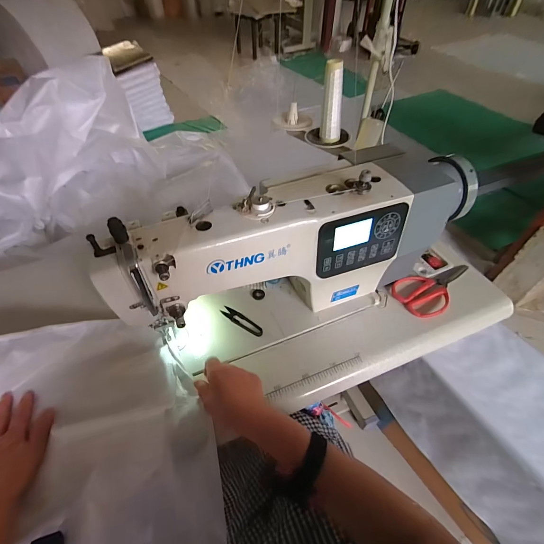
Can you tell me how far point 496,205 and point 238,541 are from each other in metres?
1.845

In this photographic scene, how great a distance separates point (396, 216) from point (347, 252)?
9.1cm

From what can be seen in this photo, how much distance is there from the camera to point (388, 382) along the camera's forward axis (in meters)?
0.937

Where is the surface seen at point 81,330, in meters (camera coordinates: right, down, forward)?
(-0.342, 0.105, 0.526)

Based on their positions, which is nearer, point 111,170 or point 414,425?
point 414,425

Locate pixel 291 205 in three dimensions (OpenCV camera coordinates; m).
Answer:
(0.026, -0.092, 0.445)

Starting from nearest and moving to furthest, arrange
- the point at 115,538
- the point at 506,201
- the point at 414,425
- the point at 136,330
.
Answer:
the point at 115,538 < the point at 136,330 < the point at 414,425 < the point at 506,201

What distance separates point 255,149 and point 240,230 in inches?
90.87

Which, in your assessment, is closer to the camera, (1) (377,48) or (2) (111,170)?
(1) (377,48)

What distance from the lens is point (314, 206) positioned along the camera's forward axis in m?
0.445

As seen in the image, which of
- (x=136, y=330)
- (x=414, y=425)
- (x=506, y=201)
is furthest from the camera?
(x=506, y=201)

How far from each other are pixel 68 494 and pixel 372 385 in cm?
93.1

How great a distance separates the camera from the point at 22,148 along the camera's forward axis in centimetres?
93.1

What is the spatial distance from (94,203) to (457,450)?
4.277 ft

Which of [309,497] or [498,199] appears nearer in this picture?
[309,497]

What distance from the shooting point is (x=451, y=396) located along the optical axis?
0.743 metres

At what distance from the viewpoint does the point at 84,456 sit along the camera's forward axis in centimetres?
39.2

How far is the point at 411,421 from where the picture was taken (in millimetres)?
899

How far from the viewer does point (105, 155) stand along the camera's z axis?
3.998ft

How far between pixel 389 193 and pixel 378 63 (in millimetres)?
382

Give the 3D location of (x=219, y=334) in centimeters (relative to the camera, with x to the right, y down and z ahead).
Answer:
(-10.1, 11.9, 56.6)

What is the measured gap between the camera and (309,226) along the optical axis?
43.4 centimetres

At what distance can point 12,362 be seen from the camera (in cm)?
45.6
